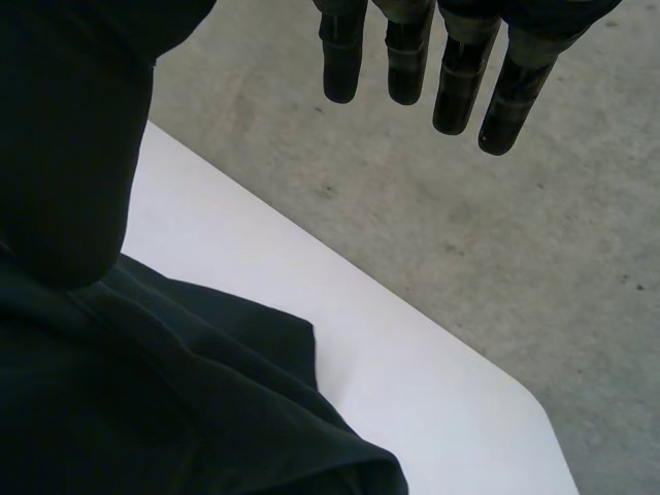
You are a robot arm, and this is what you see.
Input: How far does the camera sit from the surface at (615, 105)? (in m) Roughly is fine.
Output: around 0.51 m
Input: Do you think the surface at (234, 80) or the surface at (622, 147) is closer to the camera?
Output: the surface at (622, 147)
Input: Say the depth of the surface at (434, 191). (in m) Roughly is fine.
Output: around 0.59 m
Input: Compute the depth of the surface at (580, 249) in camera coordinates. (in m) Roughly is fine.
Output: around 0.55 m
